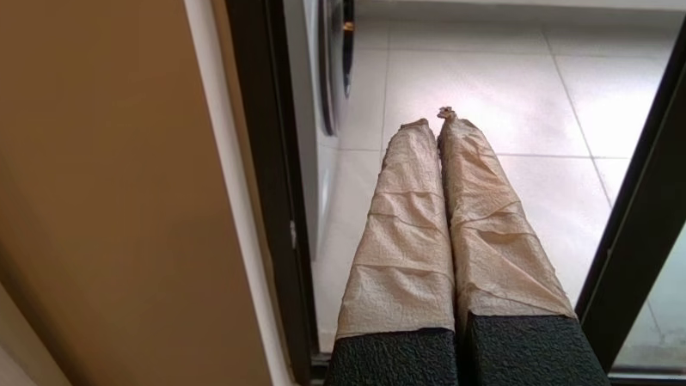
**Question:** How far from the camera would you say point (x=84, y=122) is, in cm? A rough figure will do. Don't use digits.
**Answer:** Fifty-nine centimetres.

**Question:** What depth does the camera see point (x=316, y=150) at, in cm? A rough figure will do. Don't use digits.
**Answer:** One hundred eleven centimetres.

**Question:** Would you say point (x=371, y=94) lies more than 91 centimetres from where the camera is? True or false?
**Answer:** True.

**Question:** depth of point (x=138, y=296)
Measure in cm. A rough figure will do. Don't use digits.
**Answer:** Eighty centimetres.

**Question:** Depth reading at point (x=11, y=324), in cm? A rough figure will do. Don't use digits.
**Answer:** Eighty-one centimetres.

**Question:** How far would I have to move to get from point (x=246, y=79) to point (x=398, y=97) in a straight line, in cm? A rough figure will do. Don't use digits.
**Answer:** One hundred twenty-seven centimetres.

